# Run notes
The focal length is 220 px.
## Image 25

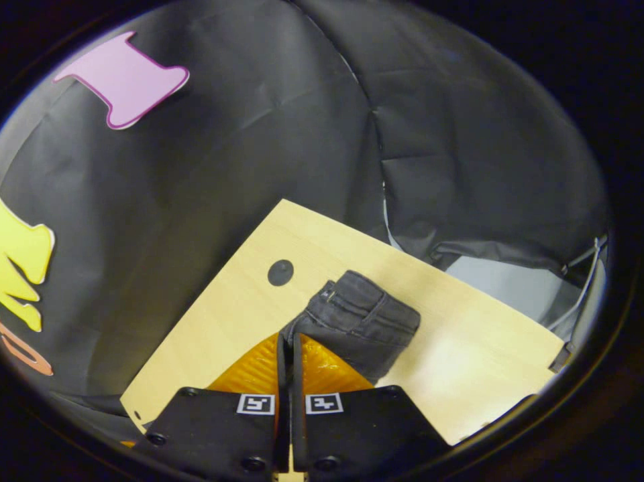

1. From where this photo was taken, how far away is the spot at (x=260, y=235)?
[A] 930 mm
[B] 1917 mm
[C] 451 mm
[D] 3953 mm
C
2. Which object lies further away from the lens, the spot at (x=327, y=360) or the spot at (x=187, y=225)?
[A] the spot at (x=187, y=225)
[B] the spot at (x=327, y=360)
A
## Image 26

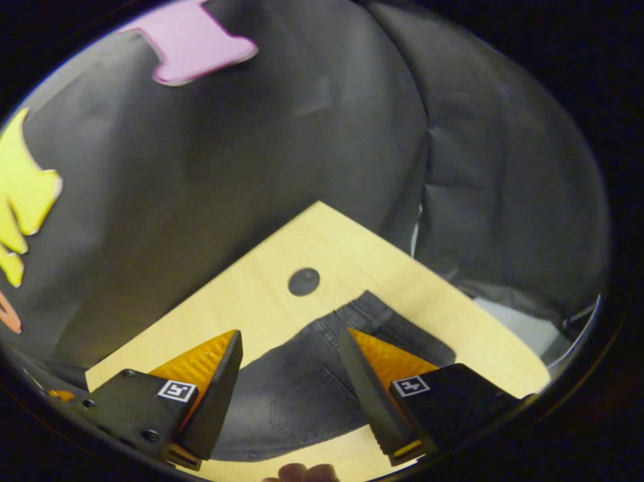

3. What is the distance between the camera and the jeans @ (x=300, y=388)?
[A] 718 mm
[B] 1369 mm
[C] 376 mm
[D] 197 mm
D
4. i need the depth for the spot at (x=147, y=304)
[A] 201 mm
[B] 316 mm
B
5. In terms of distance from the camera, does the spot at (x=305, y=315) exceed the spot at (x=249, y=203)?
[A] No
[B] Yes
A
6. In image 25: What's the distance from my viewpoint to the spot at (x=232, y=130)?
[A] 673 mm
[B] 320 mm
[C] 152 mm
B
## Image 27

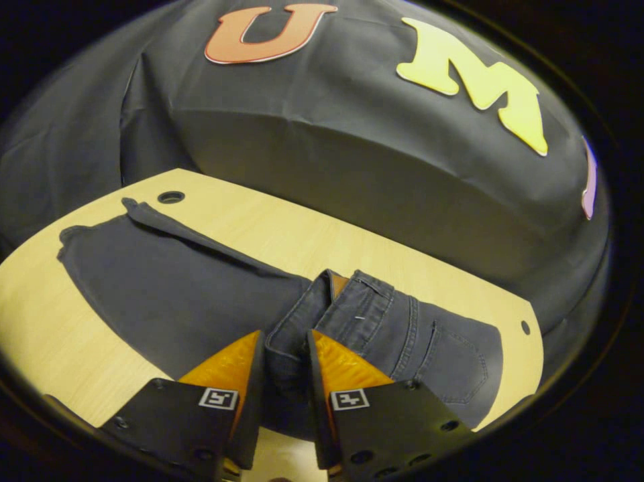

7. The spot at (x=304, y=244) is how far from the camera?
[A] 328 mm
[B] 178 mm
A
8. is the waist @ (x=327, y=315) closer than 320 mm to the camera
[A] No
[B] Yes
B
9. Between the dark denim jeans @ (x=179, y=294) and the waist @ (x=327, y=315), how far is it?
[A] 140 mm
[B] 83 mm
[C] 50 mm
A
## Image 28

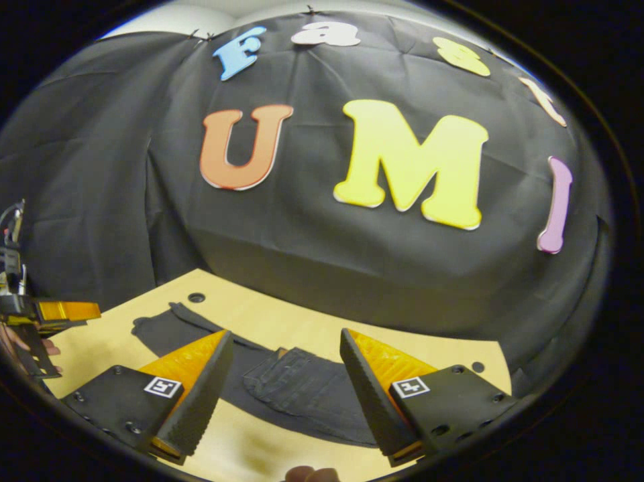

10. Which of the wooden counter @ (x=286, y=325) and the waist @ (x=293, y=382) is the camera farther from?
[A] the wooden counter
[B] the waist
A
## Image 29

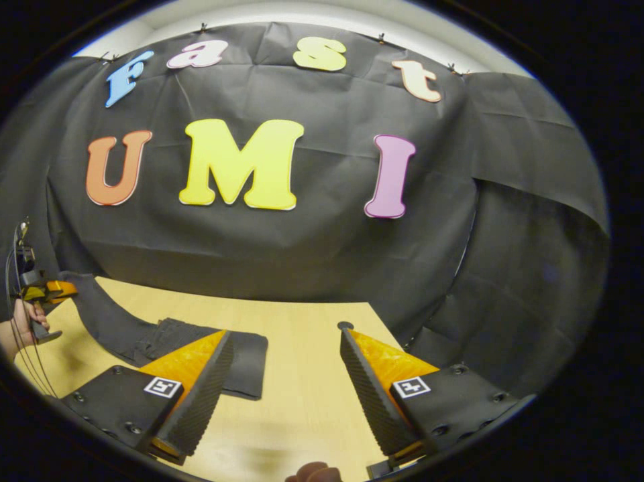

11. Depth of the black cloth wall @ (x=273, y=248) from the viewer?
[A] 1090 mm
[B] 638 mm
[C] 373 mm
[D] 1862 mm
B
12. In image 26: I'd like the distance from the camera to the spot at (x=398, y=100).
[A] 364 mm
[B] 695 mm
A
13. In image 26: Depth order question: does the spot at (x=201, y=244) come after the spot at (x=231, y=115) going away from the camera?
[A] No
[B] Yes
B
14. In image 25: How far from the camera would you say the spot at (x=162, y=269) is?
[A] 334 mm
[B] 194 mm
A
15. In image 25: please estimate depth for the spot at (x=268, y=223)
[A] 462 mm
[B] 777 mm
A
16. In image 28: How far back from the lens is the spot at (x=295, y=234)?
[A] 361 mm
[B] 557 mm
B
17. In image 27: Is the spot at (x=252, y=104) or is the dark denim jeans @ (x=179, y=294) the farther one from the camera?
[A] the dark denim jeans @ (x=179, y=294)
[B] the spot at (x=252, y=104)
B
